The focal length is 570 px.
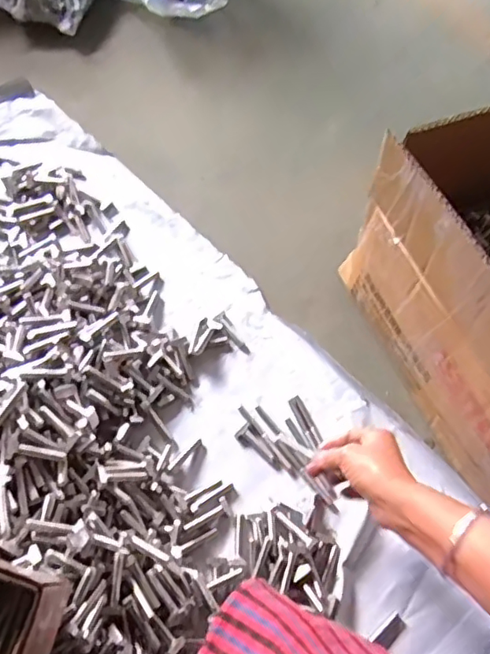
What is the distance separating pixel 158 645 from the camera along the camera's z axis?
1.814ft

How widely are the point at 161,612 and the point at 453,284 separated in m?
0.420

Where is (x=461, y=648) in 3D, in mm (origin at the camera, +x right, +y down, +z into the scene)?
(219, 324, 572)

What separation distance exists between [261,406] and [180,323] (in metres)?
0.151

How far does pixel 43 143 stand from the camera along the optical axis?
0.867 m

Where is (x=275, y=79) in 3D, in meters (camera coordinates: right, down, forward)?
(0.051, -0.411, 0.944)

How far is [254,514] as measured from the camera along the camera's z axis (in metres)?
0.630

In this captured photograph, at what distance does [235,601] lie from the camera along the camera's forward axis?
1.030 feet

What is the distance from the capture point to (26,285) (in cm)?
71.4

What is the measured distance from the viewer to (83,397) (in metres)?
0.641

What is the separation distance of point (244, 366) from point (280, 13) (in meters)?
0.650

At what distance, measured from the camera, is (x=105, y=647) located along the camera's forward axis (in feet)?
1.735

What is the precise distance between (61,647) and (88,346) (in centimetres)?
29.8

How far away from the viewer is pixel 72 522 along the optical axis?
1.882 ft

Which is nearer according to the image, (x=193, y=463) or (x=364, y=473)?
(x=364, y=473)

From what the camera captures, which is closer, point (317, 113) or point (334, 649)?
point (334, 649)

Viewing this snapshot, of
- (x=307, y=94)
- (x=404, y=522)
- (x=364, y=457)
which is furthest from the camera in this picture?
(x=307, y=94)

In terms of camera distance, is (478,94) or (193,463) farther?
(478,94)

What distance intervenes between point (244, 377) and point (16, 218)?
385 millimetres

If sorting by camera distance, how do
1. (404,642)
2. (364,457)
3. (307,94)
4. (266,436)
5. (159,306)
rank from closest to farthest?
(364,457)
(404,642)
(266,436)
(159,306)
(307,94)

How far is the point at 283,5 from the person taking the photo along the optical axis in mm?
983

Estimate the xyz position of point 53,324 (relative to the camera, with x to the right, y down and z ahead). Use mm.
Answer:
(-219, -3, 675)

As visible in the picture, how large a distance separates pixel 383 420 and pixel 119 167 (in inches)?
20.58
